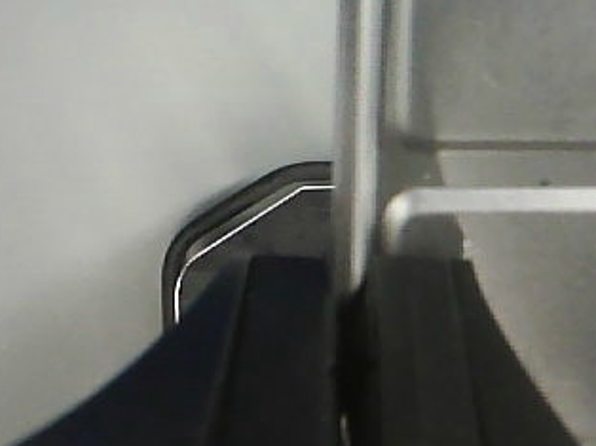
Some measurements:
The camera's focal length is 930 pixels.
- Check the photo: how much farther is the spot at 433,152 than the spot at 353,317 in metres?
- About 0.024 metres
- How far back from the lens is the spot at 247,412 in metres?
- About 0.083 metres
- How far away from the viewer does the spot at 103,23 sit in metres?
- About 0.879 metres
